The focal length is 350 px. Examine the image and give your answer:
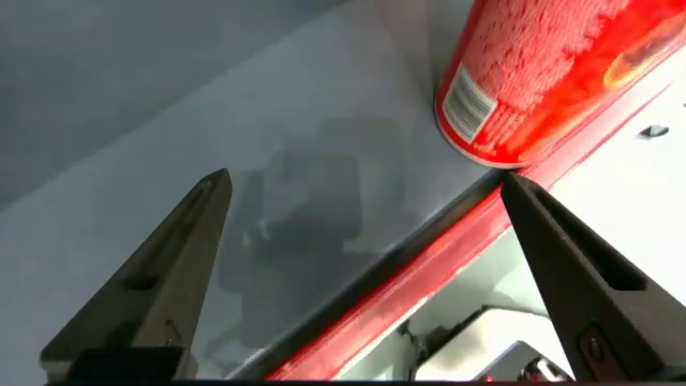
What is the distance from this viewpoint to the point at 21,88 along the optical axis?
21.1 cm

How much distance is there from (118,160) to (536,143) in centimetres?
21.3

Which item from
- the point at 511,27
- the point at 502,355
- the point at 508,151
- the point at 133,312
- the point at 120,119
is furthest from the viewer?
the point at 502,355

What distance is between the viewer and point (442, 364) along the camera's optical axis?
0.85 m

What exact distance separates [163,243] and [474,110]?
0.14m

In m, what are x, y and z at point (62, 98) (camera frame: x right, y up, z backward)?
(-0.164, 0.060, -0.208)

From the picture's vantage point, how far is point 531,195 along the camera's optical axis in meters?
0.11

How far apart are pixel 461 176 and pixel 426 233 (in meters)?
0.04

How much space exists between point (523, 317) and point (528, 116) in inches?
34.96

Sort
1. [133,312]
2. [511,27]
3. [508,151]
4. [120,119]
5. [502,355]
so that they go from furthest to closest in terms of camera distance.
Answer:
[502,355], [120,119], [508,151], [511,27], [133,312]

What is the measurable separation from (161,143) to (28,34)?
0.417ft

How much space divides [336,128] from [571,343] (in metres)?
0.14

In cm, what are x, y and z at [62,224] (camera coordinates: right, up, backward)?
(-14.3, -1.3, -18.2)

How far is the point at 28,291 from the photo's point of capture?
6.73 inches

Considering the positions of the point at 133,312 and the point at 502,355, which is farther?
the point at 502,355

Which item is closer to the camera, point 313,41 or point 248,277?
point 248,277

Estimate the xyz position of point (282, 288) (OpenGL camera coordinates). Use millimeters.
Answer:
(-28, -42, -166)

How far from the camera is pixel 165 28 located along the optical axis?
8.76 inches

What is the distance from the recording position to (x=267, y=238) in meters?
0.17

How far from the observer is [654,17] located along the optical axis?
0.09 metres

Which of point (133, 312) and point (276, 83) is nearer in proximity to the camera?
point (133, 312)

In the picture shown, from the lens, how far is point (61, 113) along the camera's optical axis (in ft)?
0.67

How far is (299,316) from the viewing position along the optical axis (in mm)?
162
